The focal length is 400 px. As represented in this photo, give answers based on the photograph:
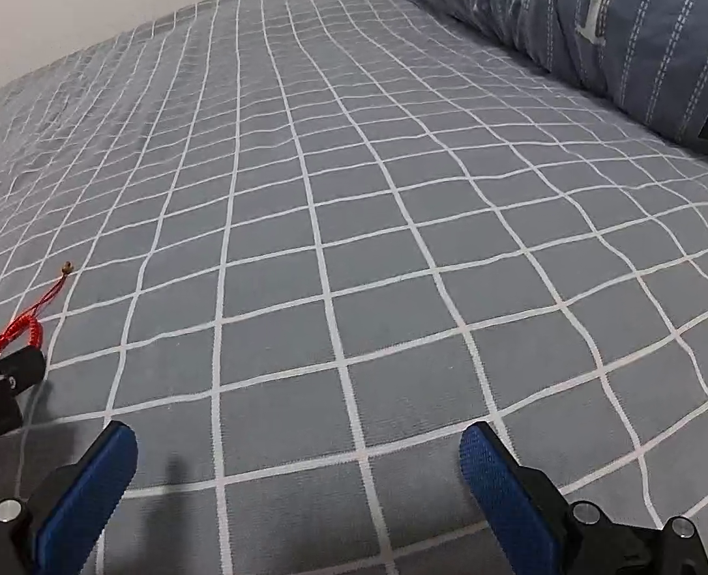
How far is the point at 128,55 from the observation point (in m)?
0.61

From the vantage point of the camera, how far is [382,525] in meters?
0.11

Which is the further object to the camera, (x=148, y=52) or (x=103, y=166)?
(x=148, y=52)

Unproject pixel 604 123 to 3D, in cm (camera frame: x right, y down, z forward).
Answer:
(24.6, -16.1, 31.1)

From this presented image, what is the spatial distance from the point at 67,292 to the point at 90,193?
0.14m

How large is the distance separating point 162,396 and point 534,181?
23.7 cm

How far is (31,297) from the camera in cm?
19.7

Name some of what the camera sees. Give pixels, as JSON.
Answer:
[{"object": "bracelet", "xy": [22, 335]}]

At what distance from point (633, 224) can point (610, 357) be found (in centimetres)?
10.0

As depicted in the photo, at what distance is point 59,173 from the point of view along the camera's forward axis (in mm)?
339

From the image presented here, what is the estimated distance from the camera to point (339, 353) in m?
0.15

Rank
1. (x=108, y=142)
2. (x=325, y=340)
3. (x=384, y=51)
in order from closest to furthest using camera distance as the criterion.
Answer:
1. (x=325, y=340)
2. (x=108, y=142)
3. (x=384, y=51)

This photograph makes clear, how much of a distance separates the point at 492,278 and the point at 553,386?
5.8 cm

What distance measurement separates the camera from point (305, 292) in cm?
17.8

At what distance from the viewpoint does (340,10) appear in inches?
24.03

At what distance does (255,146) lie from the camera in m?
0.30

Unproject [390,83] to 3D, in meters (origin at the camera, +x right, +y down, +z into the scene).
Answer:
(0.043, -0.216, 0.385)

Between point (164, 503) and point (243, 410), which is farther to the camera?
point (243, 410)
